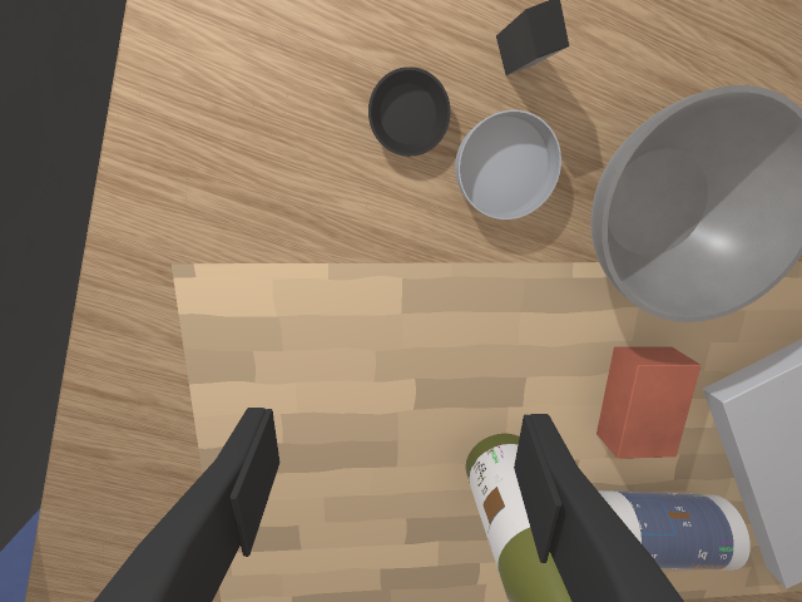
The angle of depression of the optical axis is 71°.
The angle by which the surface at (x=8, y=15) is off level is 90°.
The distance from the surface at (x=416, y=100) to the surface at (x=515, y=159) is 78 mm.
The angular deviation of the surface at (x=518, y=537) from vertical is 0°.
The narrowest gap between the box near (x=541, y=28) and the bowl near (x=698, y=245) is 64 mm.
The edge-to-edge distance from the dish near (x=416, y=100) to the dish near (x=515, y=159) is 13 mm.
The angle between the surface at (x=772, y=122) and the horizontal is 74°.
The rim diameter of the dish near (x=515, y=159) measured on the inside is 67 mm.
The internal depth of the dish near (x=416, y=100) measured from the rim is 10 mm.
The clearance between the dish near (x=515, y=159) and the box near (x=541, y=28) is 23 mm.
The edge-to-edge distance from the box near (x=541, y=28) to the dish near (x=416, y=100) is 43 mm.
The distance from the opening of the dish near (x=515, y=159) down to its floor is 17 mm.
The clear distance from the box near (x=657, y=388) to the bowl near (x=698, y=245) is 48 mm.
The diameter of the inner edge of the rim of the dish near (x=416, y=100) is 50 mm.
